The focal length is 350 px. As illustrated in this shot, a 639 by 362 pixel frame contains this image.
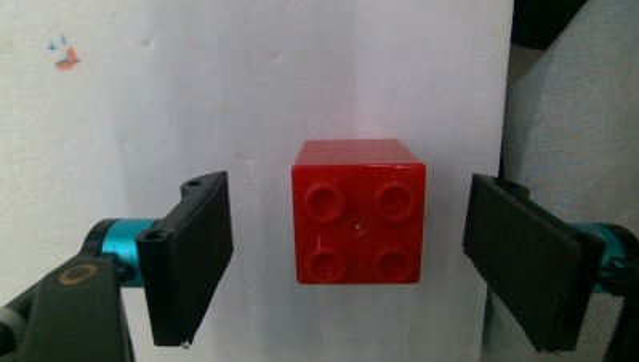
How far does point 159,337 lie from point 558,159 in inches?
5.68

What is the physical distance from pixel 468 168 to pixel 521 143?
1.41 inches

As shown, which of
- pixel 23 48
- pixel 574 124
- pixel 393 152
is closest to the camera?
pixel 393 152

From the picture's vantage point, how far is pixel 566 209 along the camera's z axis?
12.8 cm

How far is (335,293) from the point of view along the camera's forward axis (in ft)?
0.439

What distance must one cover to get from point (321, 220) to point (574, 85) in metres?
0.126

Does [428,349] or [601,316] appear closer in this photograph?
[601,316]

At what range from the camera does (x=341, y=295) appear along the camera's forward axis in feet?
0.439

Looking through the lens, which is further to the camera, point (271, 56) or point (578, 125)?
point (578, 125)

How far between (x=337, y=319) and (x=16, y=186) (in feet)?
0.431

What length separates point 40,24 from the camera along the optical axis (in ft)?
0.367

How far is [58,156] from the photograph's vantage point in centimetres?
12.3

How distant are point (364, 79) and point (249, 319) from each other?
0.332 ft

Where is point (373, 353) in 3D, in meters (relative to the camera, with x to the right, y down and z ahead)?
(0.022, 0.069, 0.140)

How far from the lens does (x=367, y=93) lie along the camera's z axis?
0.375ft

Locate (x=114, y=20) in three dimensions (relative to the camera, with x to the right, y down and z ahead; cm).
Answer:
(-6.7, -5.2, 11.1)

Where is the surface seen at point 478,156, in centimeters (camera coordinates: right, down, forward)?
(5.5, -0.9, 12.1)

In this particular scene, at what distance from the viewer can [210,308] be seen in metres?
0.137

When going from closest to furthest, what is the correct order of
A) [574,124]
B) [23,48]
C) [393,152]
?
1. [393,152]
2. [23,48]
3. [574,124]

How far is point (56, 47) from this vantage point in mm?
113

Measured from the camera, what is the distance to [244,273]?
0.133 meters

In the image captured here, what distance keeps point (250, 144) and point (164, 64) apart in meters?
0.038

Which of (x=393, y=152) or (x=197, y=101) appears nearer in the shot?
(x=393, y=152)
